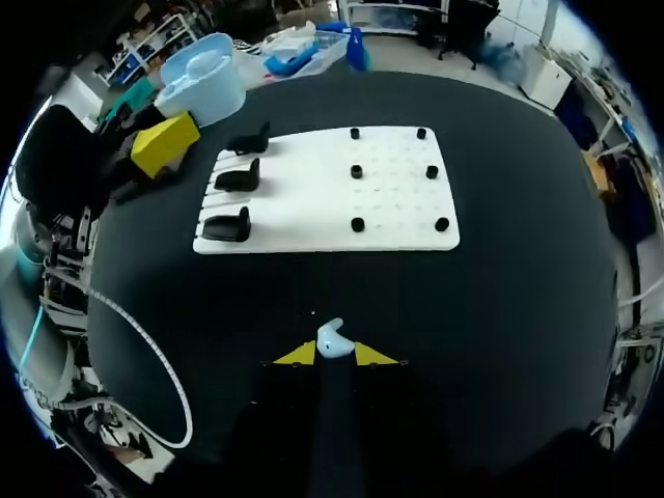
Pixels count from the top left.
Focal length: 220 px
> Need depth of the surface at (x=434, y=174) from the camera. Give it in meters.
about 0.197 m
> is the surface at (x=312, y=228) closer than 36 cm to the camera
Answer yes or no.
yes
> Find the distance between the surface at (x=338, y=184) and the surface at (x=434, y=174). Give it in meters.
about 0.101 m
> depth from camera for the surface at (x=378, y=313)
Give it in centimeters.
about 19.1 cm
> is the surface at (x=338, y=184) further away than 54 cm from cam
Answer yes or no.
no
